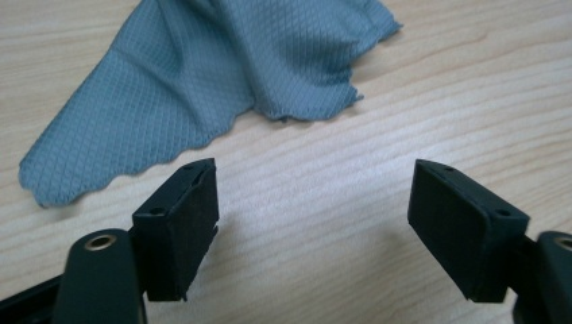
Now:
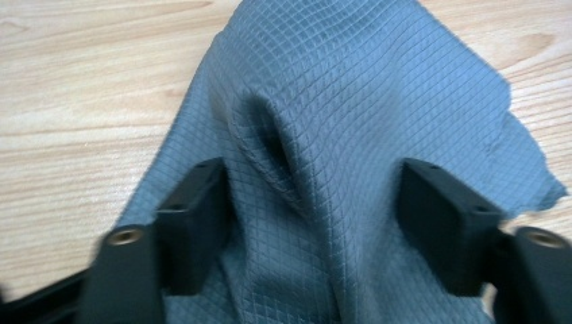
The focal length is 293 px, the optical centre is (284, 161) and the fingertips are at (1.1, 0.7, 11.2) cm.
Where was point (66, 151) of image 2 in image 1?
[58, 43]
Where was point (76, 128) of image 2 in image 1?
[63, 30]
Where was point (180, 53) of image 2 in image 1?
out of view
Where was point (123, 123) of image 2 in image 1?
[100, 25]
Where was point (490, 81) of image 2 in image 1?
out of view
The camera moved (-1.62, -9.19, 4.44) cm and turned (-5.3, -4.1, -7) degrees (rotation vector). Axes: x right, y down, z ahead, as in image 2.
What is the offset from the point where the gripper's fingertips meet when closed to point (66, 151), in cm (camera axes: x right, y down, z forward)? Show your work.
Same point in image 1: (58, 43)
Lens distortion: small
With the camera's turn undone = (58, 43) rotated by (5.3, 4.1, 7) degrees = (98, -9)
Shift in y = -9 - 151 = -160 px
Pixels from centre = -9 - 161 = -170 px
Depth = (focal length × move down - pixels from centre × move ahead) / shift = (293 × (-9.19) - (-170) × 4.44) / (-160) = (-2692.67 - (-754.8)) / (-160) = -1937.87 / (-160) = 12.1 cm
Right of the camera = (x - centre x) × depth / focal length = (66 - 284) × 12.1 / 293 = -9.0 cm
Down from the camera = (y - centre y) × depth / focal length = (151 - 161) × 12.1 / 293 = -0.4 cm
Offset = (right, down, depth) - fingertips = (-9.0, -0.4, 12.1) - (1.1, 0.7, 11.2) = (-10.1, -1.1, 0.9) cm
Would the fingertips close on that exact spot? no
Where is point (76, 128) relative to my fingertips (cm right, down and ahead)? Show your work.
Same point in image 1: (63, 30)
Lens distortion: small
With the camera's turn undone = (63, 30) rotated by (5.3, 4.1, 7) degrees = (103, -22)
Shift in y = -22 - 128 = -150 px
Pixels from centre = -22 - 161 = -183 px
Depth = (focal length × move down - pixels from centre × move ahead) / shift = (293 × (-9.19) - (-183) × 4.44) / (-150) = (-2692.67 - (-812.52)) / (-150) = -1880.15 / (-150) = 12.5 cm
Right of the camera = (x - centre x) × depth / focal length = (76 - 284) × 12.5 / 293 = -8.9 cm
Down from the camera = (y - centre y) × depth / focal length = (128 - 161) × 12.5 / 293 = -1.4 cm
Offset = (right, down, depth) - fingertips = (-8.9, -1.4, 12.5) - (1.1, 0.7, 11.2) = (-10.0, -2.1, 1.3) cm
Would the fingertips close on that exact spot? no
